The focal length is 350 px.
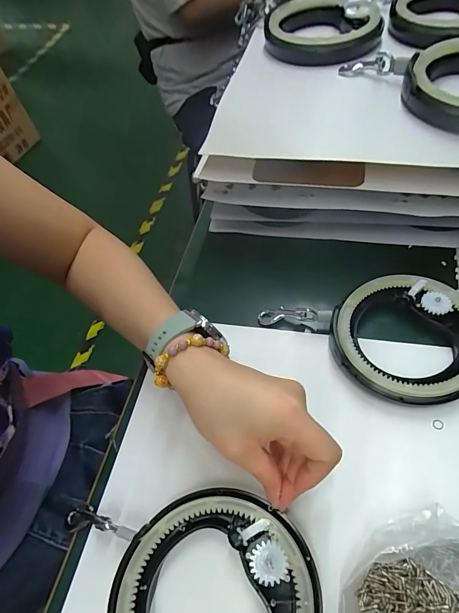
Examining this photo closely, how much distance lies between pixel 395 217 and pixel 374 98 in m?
0.137

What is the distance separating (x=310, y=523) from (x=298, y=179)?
0.933 ft

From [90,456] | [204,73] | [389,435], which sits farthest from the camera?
[204,73]

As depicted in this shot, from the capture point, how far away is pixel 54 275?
1.109 feet

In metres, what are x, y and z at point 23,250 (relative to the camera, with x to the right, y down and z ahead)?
(-0.173, -0.042, 0.318)

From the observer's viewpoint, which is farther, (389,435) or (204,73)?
(204,73)

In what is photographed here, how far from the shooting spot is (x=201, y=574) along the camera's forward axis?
0.734 feet

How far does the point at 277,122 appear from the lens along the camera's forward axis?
1.985 feet

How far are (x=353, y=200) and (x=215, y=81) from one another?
772mm

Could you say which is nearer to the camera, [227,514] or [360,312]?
[227,514]

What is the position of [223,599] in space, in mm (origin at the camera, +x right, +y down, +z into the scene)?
(-4, 204, 213)

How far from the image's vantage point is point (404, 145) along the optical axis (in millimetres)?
368

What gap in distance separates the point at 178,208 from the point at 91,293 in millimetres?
1635

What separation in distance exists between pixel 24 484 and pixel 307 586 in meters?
0.264

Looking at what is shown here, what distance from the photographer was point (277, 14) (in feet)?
1.483

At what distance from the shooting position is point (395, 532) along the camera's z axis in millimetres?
195

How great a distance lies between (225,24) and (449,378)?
0.892 meters

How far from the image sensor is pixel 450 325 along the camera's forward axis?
0.294m

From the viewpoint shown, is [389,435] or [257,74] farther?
[257,74]

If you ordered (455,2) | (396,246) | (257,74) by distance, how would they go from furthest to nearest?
(257,74), (455,2), (396,246)

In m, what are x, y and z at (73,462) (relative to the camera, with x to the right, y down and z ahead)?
(-0.155, 0.160, 0.340)

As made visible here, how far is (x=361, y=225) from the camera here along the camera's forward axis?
369 millimetres

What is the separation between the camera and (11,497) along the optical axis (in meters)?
0.306
